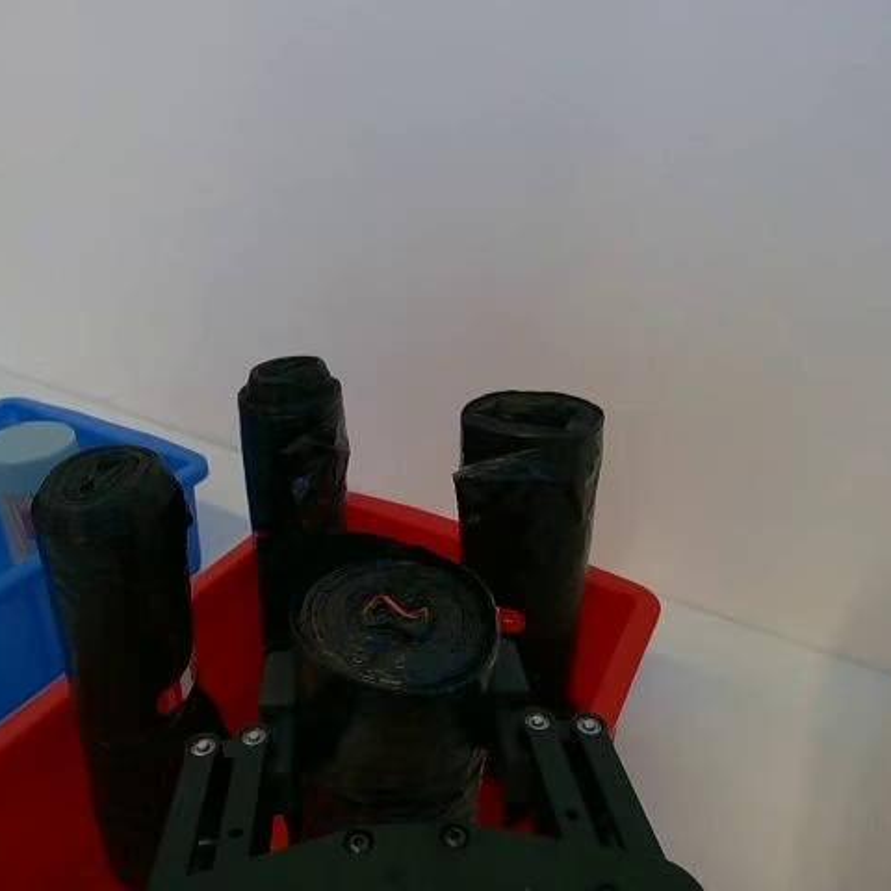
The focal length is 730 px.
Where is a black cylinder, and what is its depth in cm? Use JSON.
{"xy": [110, 511], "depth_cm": 19.3}
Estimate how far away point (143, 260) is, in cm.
53.3
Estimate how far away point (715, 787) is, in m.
0.30
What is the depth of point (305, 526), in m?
0.29
